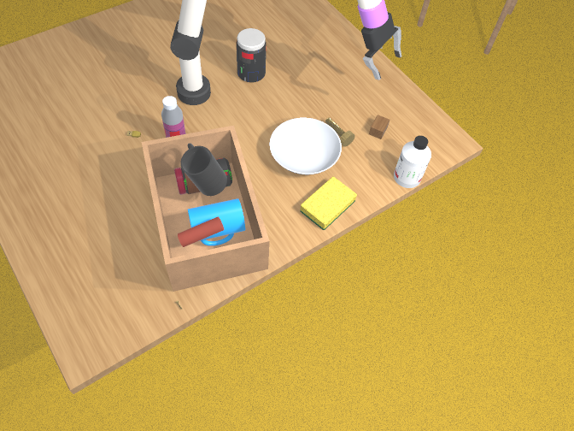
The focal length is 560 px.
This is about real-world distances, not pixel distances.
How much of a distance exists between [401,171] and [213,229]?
1.522 ft

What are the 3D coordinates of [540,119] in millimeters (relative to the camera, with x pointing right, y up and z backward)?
(1215, 461, -2666)

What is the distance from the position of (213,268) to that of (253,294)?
3.374 ft

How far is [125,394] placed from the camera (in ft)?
6.221

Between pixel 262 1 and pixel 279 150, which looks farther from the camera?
pixel 262 1

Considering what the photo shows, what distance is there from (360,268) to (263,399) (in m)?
0.628

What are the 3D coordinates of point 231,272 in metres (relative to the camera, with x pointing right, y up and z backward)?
(-0.112, -0.116, -1.142)

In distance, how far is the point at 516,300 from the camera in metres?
2.153

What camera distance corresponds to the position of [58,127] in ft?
4.429

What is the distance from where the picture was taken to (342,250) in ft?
7.326

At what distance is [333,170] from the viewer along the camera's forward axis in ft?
4.342

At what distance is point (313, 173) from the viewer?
1.268 meters

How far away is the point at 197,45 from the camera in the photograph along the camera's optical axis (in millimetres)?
1256

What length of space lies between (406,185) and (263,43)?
492 mm

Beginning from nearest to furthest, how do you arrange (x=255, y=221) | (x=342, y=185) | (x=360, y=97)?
(x=255, y=221) → (x=342, y=185) → (x=360, y=97)

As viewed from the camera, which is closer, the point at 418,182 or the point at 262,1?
the point at 418,182

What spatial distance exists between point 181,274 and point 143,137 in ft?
1.384

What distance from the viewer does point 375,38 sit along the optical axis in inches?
47.23

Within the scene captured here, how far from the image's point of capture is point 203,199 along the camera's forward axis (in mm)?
1258

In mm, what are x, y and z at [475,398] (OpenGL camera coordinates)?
(659, -638, -1946)

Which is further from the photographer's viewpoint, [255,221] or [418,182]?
[418,182]

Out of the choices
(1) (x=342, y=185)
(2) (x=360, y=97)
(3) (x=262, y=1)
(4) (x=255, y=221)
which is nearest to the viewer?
(4) (x=255, y=221)

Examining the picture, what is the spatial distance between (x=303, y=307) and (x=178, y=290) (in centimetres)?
101.4
